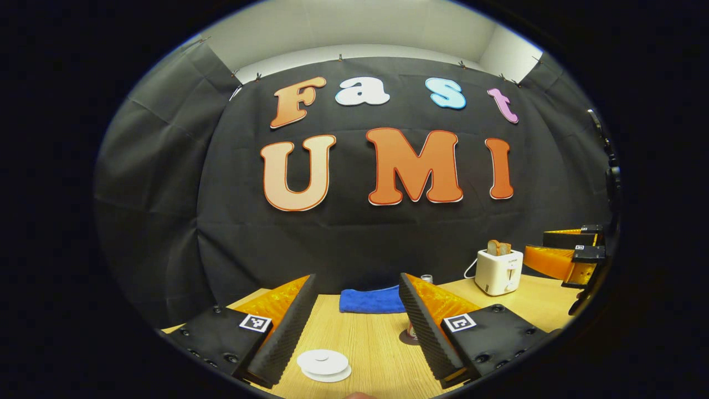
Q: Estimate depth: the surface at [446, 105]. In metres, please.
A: 0.610 m
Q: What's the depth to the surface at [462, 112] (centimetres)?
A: 59.5 cm
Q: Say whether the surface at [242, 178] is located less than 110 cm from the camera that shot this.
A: yes
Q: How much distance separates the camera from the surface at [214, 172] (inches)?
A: 23.6 in
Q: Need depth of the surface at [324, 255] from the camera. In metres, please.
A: 0.619 m
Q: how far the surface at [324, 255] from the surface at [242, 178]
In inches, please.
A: 19.6 in
